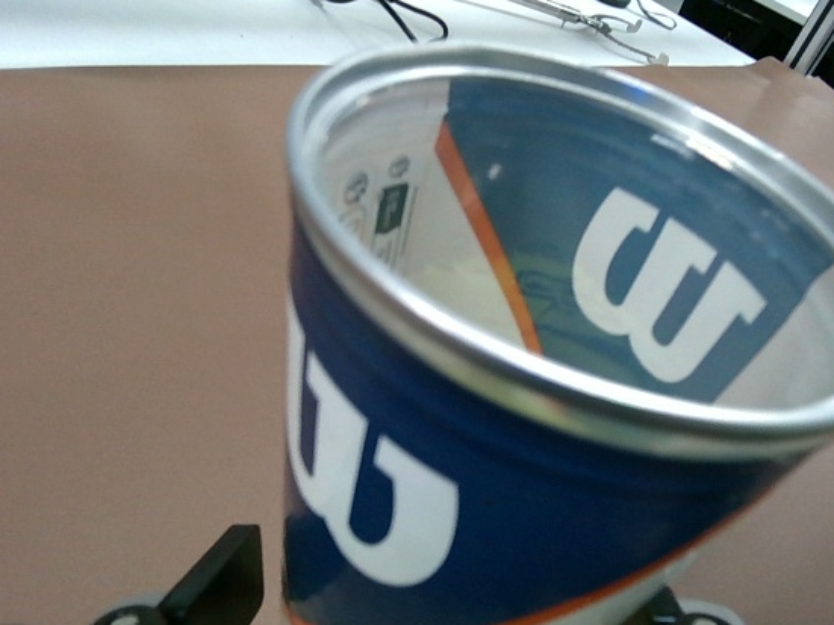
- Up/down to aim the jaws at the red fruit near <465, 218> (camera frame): not in view
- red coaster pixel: can't see any red coaster
